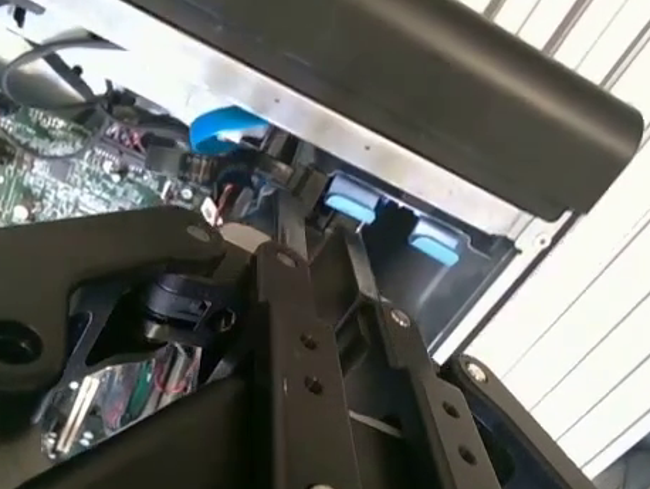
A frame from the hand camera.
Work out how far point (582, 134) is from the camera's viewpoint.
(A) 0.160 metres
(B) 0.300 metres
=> A
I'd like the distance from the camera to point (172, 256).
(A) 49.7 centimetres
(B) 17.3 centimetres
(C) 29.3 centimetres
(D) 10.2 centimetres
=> D
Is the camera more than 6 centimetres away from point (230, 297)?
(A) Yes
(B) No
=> A
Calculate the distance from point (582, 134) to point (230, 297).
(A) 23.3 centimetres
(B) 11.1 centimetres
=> B
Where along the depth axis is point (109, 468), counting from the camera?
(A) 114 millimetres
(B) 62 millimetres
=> B
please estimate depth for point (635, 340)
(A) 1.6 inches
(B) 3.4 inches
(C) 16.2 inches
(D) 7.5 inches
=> C
